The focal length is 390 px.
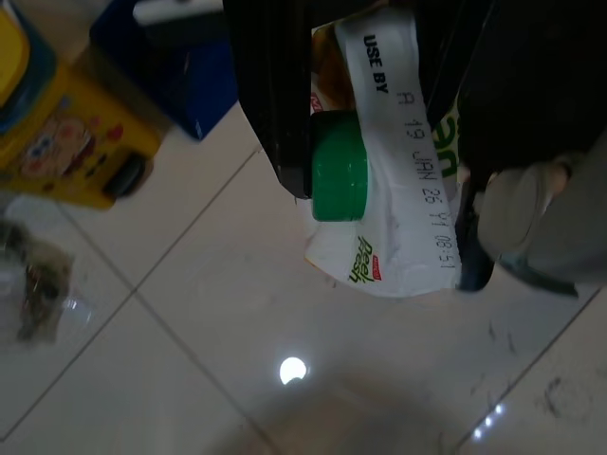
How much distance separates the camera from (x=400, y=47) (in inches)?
2.68

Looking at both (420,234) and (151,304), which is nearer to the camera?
(420,234)

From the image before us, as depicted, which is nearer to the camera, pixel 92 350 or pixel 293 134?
pixel 293 134

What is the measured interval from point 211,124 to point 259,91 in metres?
0.67

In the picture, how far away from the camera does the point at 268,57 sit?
0.212 ft

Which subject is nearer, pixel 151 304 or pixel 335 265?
pixel 335 265

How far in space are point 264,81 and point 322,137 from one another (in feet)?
0.06

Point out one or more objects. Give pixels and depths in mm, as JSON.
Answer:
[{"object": "juice carton", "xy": [399, 171], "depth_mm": 75}]

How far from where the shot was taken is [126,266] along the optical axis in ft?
2.33

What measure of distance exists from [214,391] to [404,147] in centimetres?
70.1

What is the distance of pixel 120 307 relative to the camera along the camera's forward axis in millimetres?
714

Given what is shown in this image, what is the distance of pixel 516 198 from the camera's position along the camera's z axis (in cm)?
28.3

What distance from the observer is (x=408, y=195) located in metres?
0.08

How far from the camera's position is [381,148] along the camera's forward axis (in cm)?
7.5

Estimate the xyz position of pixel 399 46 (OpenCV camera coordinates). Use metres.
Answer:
(0.017, -0.031, 0.068)

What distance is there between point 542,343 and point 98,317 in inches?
29.72

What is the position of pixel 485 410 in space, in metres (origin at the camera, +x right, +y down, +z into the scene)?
(0.277, 0.287, 0.585)

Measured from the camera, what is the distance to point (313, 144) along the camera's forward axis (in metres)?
0.08
